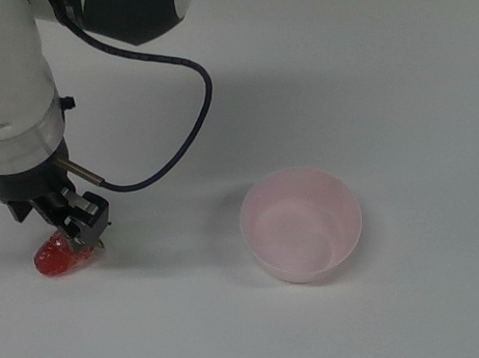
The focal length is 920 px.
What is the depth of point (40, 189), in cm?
72.7
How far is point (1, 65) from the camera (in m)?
0.575
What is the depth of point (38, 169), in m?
0.701
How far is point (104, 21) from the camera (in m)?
0.622
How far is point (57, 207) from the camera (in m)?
0.765
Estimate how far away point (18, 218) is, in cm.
85.9
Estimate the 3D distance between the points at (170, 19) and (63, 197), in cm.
19.7
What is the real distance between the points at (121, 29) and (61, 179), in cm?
16.1
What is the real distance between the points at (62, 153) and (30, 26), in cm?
15.5
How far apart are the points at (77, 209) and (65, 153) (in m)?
0.051
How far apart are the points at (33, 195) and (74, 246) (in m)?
0.113
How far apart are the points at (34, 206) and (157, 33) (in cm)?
20.2
